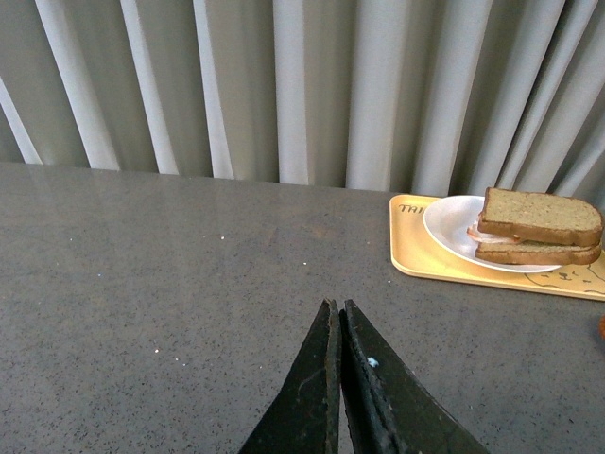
From the viewpoint of this photo, the point at (139, 388) is 35.1 cm away.
The distance separating the point at (139, 388) and the point at (405, 253) is roughly 37.3 cm.
From the look of it, the point at (197, 299) is 45.9 cm from the camera.
